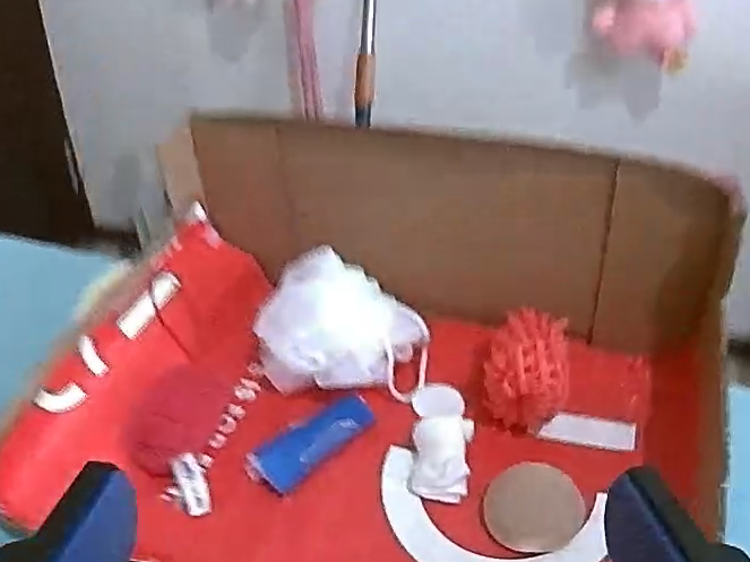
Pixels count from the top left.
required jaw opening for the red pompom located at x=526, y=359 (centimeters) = 5
